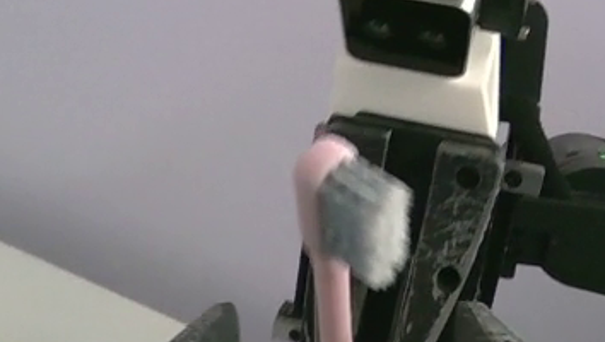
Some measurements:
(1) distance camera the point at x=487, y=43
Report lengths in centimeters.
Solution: Approximately 23.9 cm.
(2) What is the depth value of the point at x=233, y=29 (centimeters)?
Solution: Approximately 68.9 cm.
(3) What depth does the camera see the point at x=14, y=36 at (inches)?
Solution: Approximately 29.0 in.
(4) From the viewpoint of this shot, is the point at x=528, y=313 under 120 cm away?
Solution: Yes.
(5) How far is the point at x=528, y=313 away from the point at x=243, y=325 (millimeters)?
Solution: Approximately 289 mm.
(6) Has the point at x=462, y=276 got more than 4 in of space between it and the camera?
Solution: Yes.
